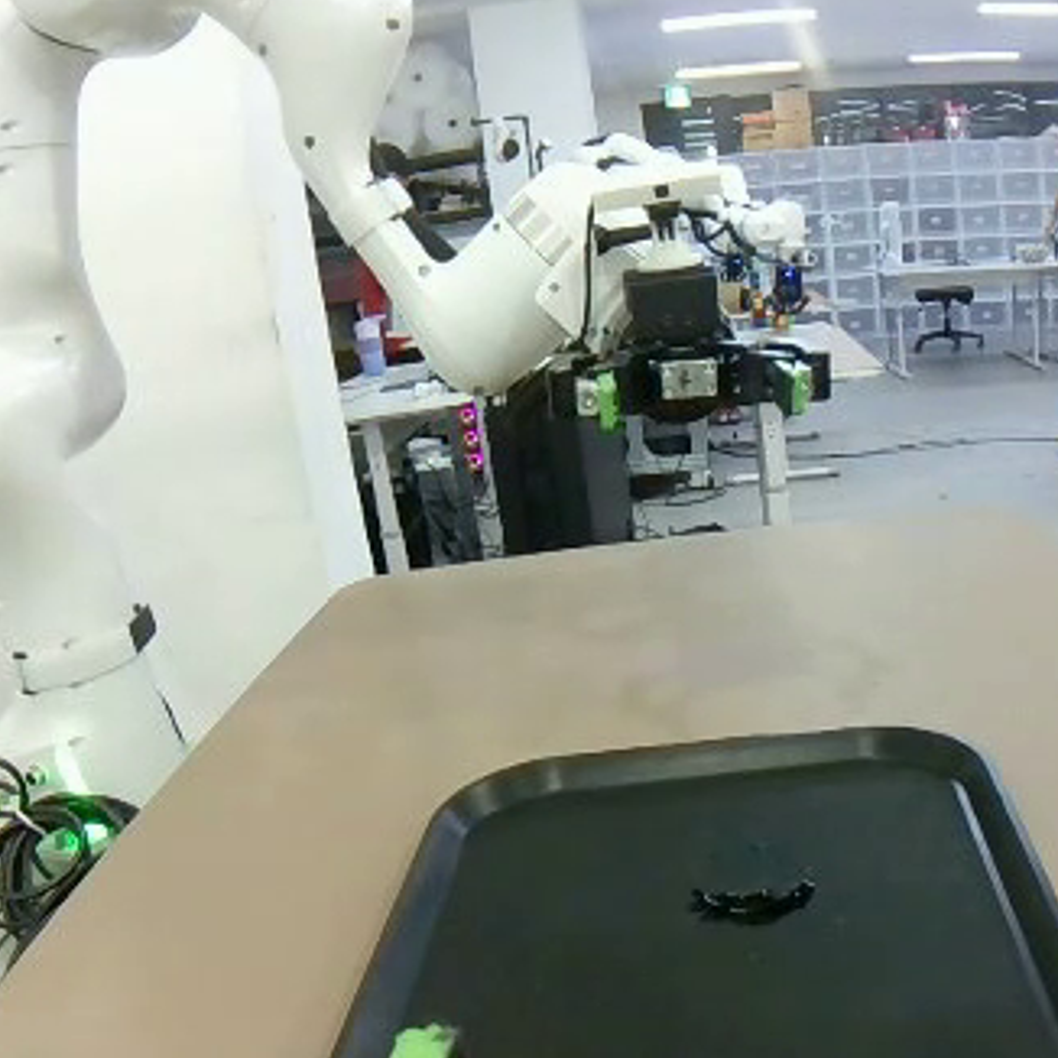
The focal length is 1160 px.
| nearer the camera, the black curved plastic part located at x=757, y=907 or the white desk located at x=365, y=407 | black curved plastic part |
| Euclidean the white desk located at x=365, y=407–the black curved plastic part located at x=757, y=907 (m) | 2.61 |
